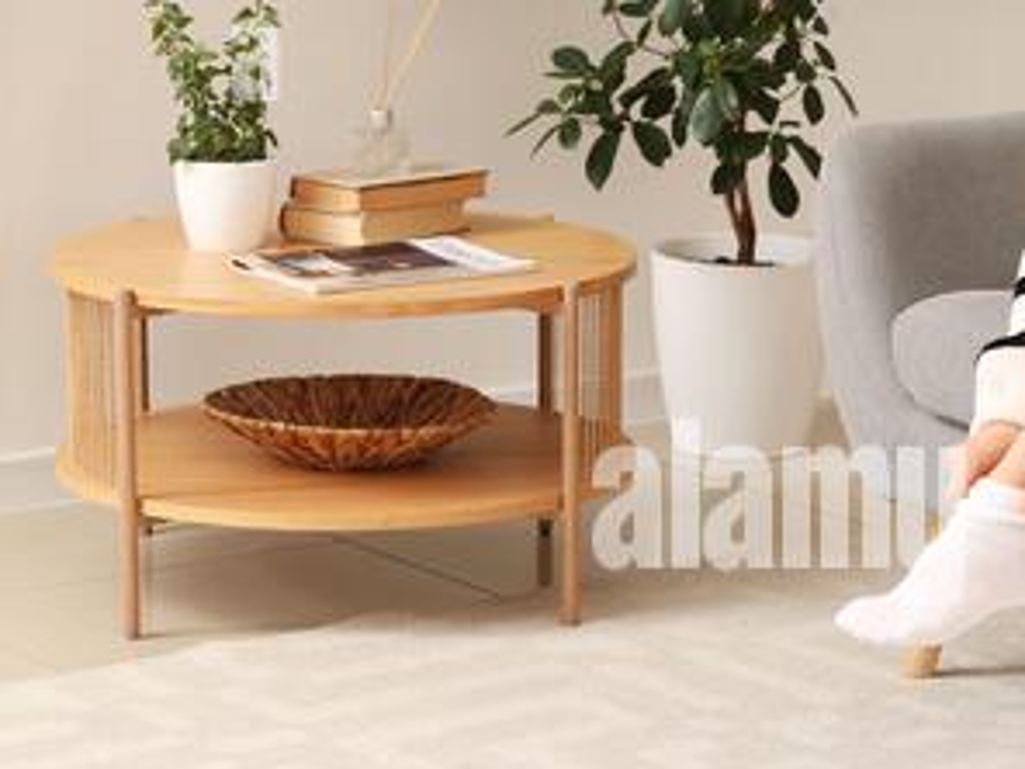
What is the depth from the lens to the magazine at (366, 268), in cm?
356.2
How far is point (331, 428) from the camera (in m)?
3.748
